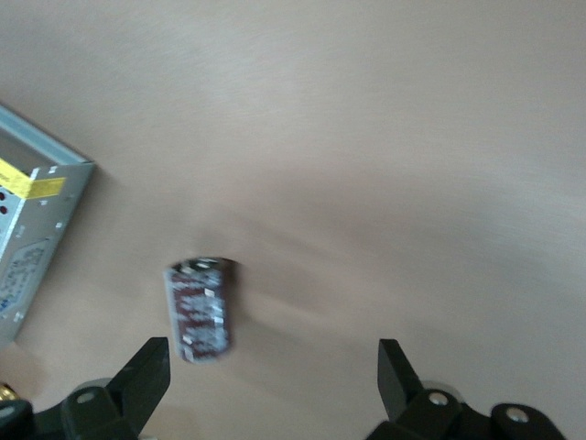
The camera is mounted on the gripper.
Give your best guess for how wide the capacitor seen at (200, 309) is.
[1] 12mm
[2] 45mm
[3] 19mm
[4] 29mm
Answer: [4] 29mm
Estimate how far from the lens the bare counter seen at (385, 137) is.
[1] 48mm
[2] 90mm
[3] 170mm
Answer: [3] 170mm
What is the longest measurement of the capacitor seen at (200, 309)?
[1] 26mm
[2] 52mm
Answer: [2] 52mm
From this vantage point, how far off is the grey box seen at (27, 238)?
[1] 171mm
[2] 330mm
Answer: [1] 171mm
